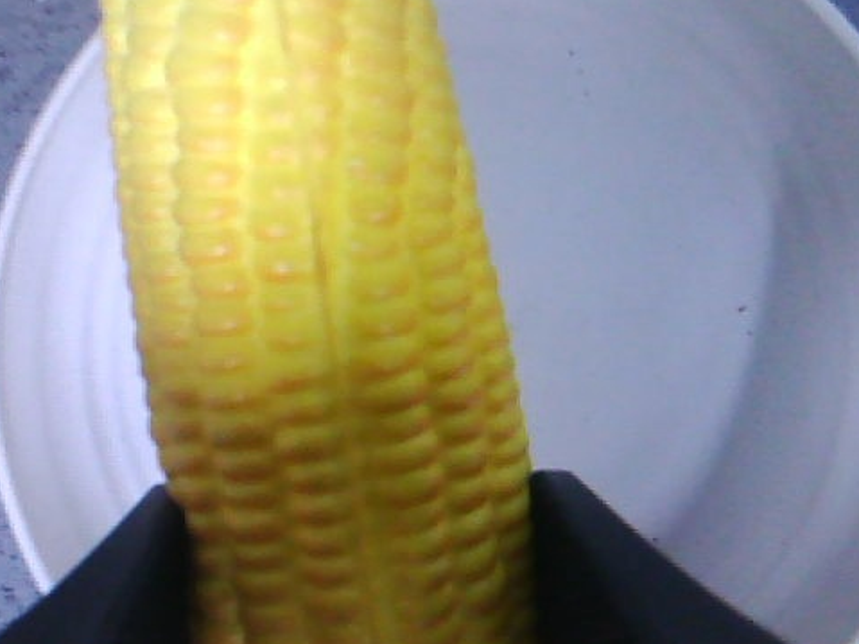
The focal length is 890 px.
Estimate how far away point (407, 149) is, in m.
0.096
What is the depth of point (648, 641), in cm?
7.6
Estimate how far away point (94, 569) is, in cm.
9.0
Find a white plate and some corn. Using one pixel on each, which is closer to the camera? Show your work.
White plate: pixel (716, 203), depth ≈ 17.1 cm
Corn: pixel (321, 334), depth ≈ 9.3 cm
Comparison: 9.3 < 17.1
Closer: corn
